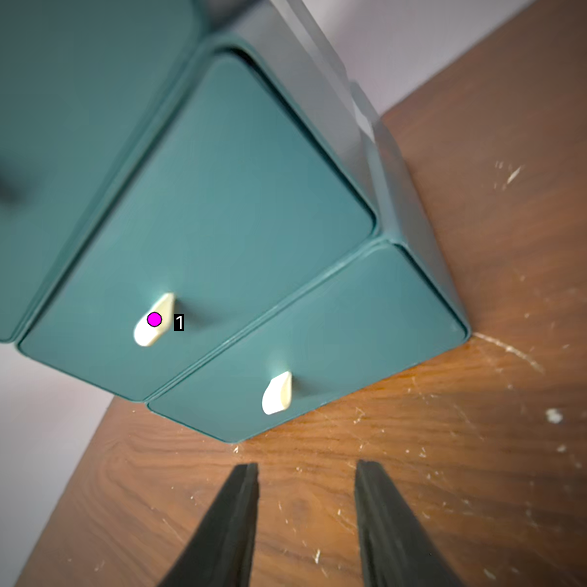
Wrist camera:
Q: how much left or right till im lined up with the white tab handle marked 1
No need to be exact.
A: Left by 6cm
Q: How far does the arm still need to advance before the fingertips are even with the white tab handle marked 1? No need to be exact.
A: 5cm
